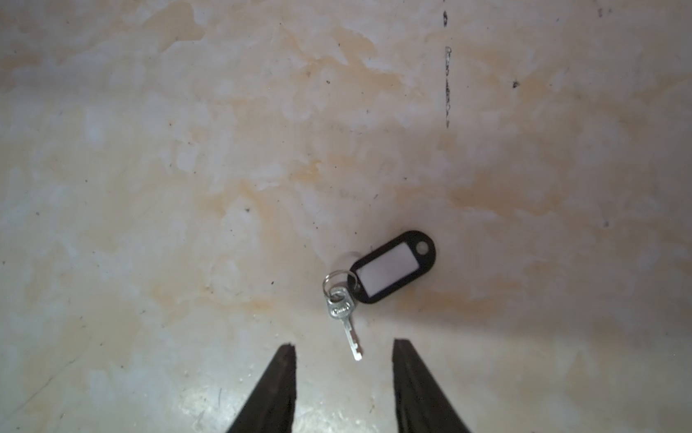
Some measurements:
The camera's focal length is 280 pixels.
(1) What's the range from the camera to the surface at [347, 237]?
1. 23 centimetres
2. 15 centimetres
Solution: 2.
(2) The surface at [538, 411] vs the surface at [124, 423], which is nearer the lens?
1. the surface at [538, 411]
2. the surface at [124, 423]
Solution: 1.
(3) what depth is the surface at [296, 35] at
1. 9 centimetres
2. 16 centimetres
Solution: 2.
(4) If I drew a straight line from the surface at [591, 250] to the keys near [371, 282], how long would it be?
1. 3 centimetres
2. 4 centimetres
3. 7 centimetres
4. 11 centimetres
Solution: 4.
